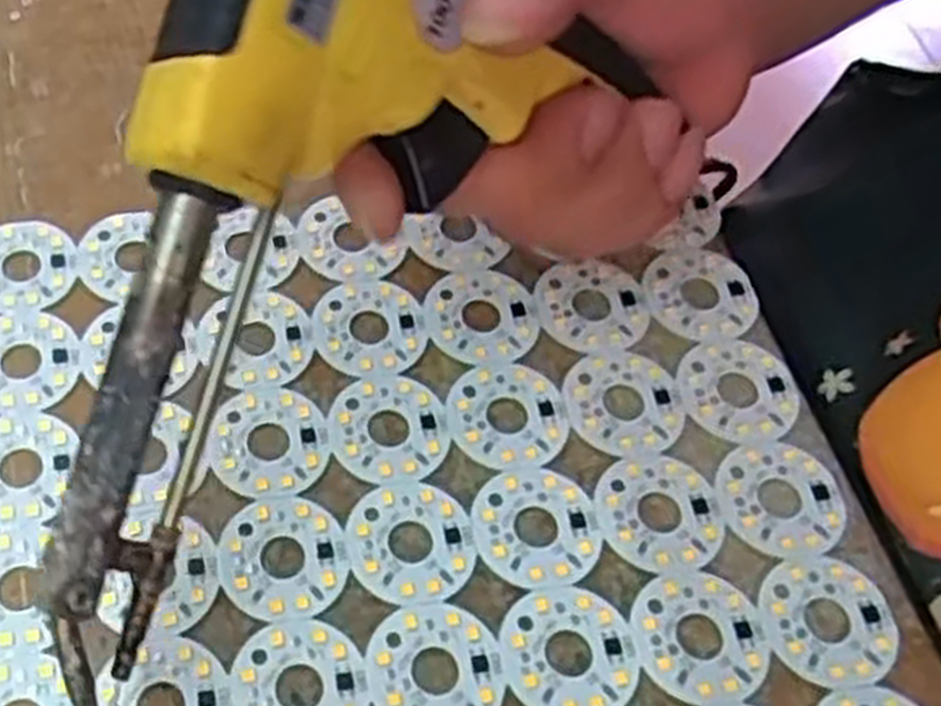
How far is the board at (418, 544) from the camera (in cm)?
26.8
